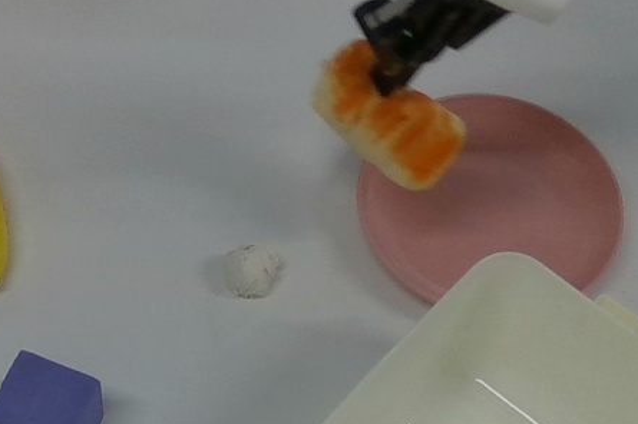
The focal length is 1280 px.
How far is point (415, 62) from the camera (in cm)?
82.8
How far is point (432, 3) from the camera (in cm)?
75.9
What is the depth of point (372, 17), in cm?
76.7
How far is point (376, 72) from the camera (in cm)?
85.6
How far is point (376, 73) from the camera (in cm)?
85.8
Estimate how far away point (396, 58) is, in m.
0.806
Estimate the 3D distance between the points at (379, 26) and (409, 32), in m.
0.051
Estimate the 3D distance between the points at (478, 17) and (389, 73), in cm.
7.5
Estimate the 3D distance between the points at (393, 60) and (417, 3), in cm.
5.8
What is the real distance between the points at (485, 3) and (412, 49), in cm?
7.9
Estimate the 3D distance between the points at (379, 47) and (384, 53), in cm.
1.2
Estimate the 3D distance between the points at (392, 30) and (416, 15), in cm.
1.9
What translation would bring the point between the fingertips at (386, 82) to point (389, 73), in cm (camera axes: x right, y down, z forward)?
-0.3, 0.1, -2.9
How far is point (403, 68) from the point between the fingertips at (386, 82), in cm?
4.2
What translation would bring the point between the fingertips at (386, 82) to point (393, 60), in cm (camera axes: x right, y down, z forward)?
-0.5, 0.1, -6.1
